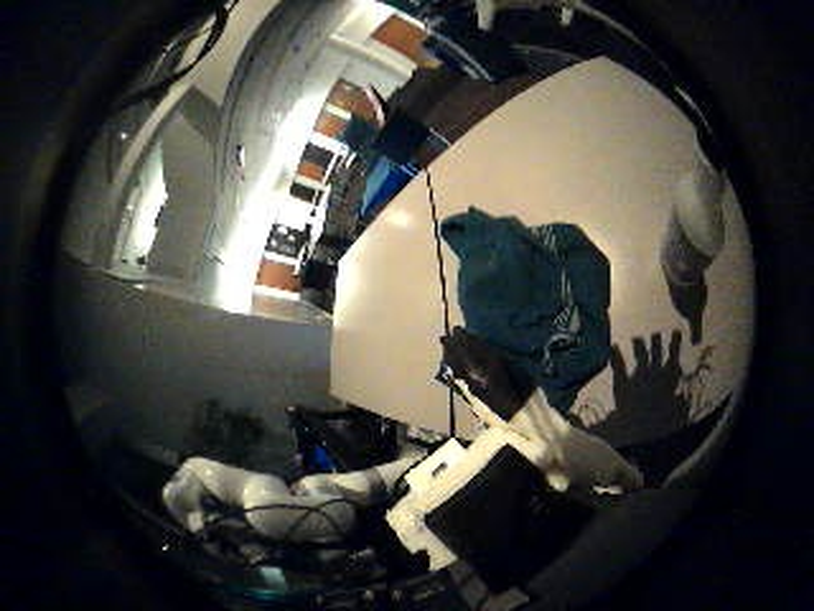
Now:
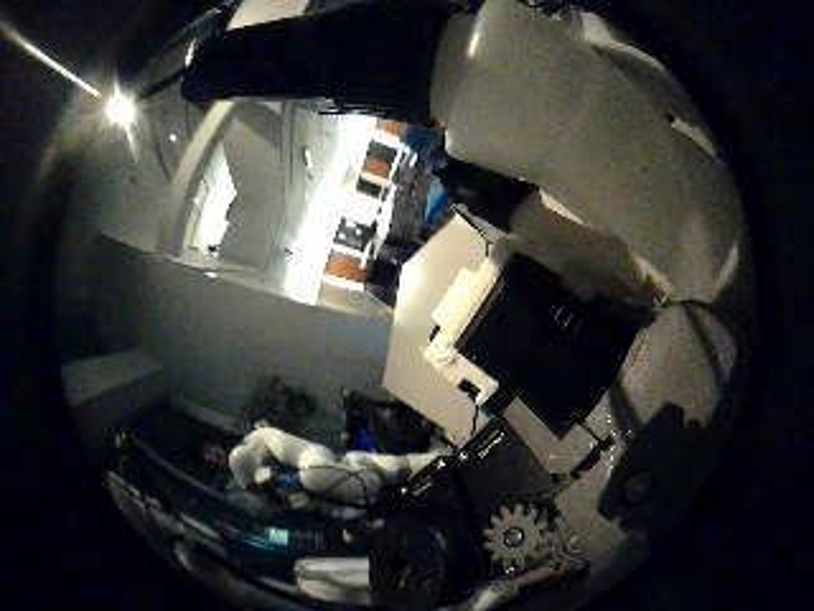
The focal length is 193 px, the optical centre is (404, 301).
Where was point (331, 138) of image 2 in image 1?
[269, 138]
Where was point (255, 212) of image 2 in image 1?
[185, 217]
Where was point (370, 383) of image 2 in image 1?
[315, 394]
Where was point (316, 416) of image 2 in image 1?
[263, 440]
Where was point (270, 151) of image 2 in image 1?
[205, 149]
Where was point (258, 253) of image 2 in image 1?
[186, 262]
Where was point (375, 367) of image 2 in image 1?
[318, 377]
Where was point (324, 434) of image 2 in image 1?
[273, 459]
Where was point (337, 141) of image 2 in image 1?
[273, 141]
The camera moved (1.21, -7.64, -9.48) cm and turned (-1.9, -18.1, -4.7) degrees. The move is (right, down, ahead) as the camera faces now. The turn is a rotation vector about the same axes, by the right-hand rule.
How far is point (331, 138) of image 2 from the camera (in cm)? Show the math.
Same point in image 1: (269, 138)
Lens distortion: too large to triangulate
Estimated depth ~ 380.9 cm
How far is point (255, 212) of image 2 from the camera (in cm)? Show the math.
Same point in image 1: (185, 217)
Lens distortion: too large to triangulate
Estimated depth ~ 333.8 cm
